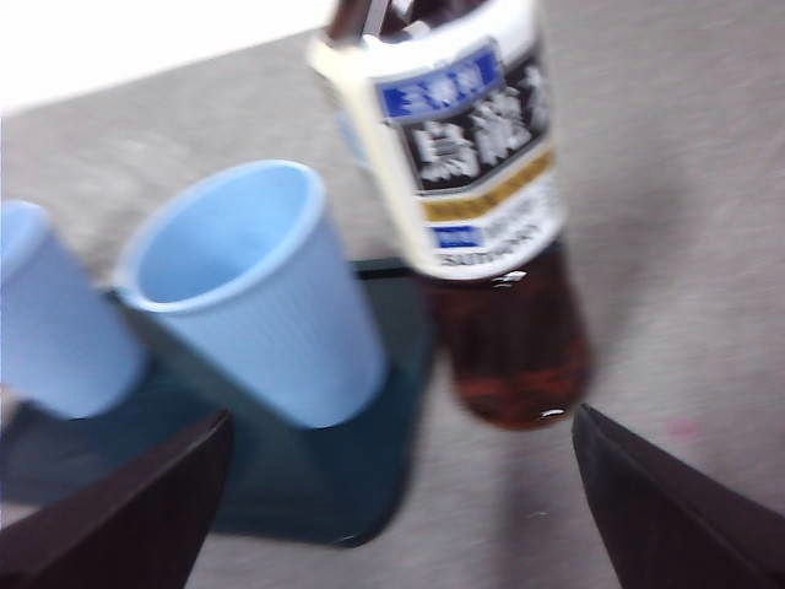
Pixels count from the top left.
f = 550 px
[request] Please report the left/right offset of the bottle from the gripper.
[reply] 7 millimetres to the right, approximately.
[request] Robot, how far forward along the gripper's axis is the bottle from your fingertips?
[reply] It's 34 millimetres.
